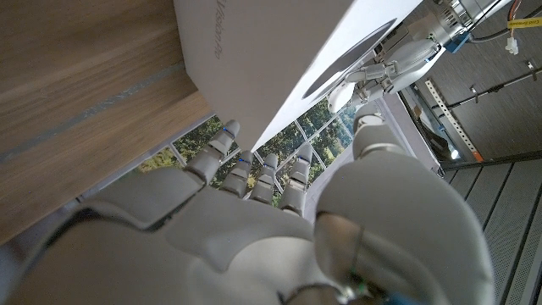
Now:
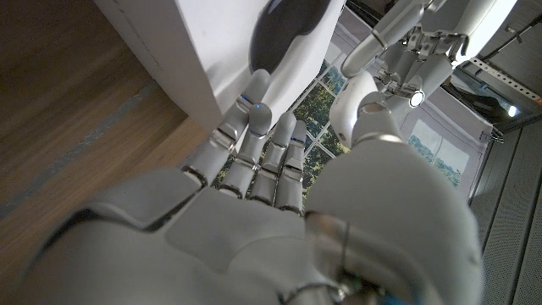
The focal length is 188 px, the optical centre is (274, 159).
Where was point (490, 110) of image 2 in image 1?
[441, 150]
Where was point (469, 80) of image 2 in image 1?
[433, 120]
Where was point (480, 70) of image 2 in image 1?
[443, 115]
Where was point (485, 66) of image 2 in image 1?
[447, 113]
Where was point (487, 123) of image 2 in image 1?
[436, 161]
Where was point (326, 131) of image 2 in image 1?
[317, 135]
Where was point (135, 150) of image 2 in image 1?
[153, 110]
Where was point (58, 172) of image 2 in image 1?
[87, 117]
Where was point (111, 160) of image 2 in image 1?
[132, 115]
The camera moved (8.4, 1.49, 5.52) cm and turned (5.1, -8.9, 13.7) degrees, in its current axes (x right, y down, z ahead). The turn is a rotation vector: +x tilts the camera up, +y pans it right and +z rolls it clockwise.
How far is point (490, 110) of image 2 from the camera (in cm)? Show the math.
Same point in image 1: (441, 150)
Lens distortion: small
With the camera's turn undone = (441, 150) rotated by (-5.1, 8.9, -13.7) degrees = (493, 117)
Disparity in y = 117 − 110 = 7 px, too small to triangulate
Depth by eye ≈ 161.9 cm
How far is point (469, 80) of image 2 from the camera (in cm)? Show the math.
Same point in image 1: (433, 120)
Lens distortion: small, but non-square pixels can throw off triangulation
Depth by eye ≈ 157.1 cm
